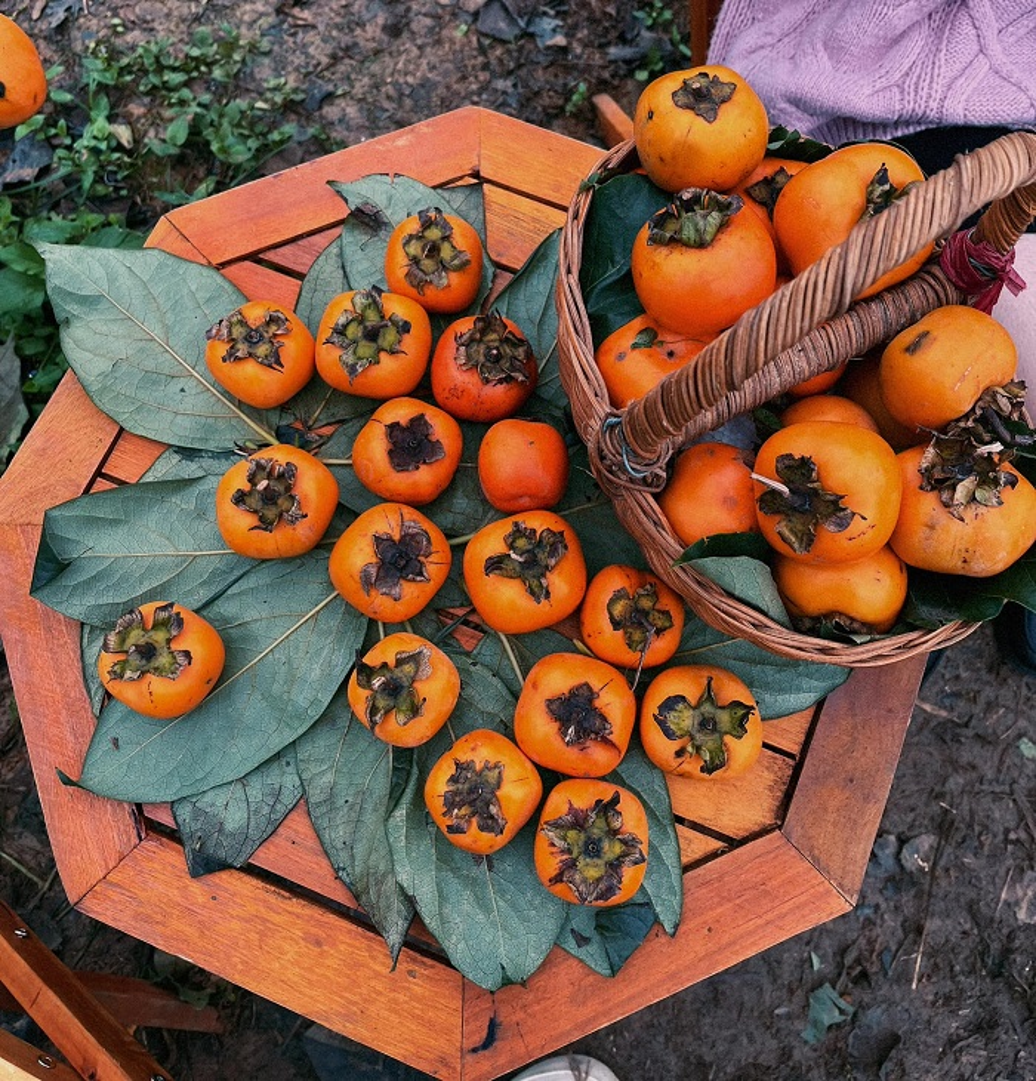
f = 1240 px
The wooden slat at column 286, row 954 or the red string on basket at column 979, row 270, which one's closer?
Looks like the red string on basket.
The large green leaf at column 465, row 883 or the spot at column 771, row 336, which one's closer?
Looks like the spot at column 771, row 336.
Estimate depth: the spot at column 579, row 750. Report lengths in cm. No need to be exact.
I'd say 59 cm.
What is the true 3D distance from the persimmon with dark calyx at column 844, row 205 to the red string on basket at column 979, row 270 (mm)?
That's roughly 69 mm.
